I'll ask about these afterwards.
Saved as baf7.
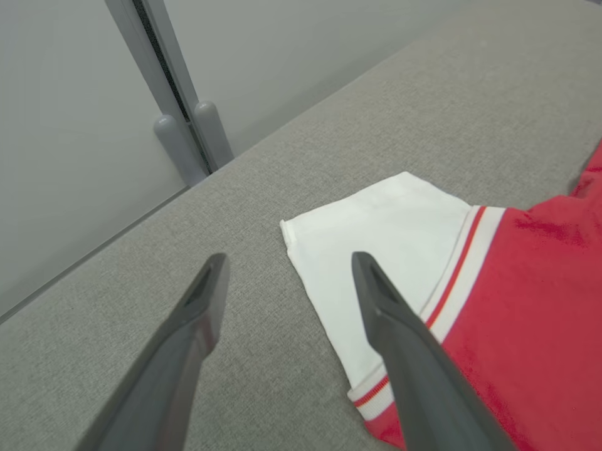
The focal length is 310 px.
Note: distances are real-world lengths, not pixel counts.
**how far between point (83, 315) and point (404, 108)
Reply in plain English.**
Just about 31.8 centimetres.

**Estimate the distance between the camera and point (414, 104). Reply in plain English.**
29.6 centimetres from the camera.

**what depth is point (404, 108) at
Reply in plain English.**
Somewhere near 29.5 centimetres.

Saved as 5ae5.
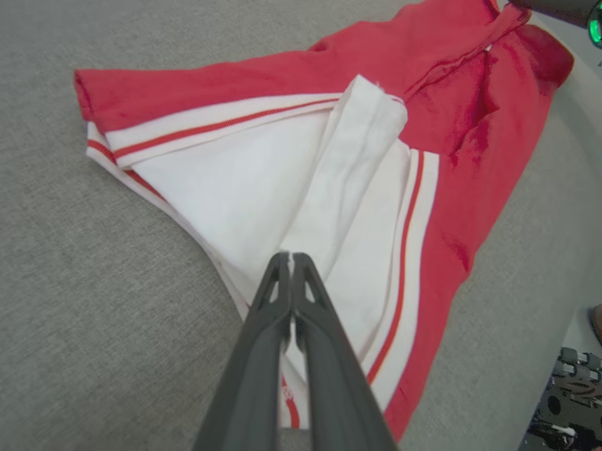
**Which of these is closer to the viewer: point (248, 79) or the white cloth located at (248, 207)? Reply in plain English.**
The white cloth located at (248, 207), I think.

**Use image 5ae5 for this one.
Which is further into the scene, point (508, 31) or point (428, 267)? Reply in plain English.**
Point (508, 31) is farther.

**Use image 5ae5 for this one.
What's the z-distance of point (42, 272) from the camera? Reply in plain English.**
Its depth is about 11.5 centimetres.

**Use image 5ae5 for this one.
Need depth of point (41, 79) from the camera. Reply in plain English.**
It's 15.2 centimetres away.

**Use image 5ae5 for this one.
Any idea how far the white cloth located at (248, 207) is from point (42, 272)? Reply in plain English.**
8.6 centimetres

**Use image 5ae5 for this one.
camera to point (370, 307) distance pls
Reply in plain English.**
About 14.2 centimetres from the camera.

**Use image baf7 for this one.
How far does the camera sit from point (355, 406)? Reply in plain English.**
It's roughly 16.4 centimetres from the lens.

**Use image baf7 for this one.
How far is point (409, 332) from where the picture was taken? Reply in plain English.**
Roughly 7.6 centimetres.

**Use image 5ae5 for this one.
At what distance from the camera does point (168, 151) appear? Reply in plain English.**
The camera is 13.9 centimetres from point (168, 151).

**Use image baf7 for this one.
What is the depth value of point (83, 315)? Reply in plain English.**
Close to 20.7 centimetres.

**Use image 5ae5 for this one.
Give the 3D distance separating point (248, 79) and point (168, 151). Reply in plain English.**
It's about 6.1 centimetres.

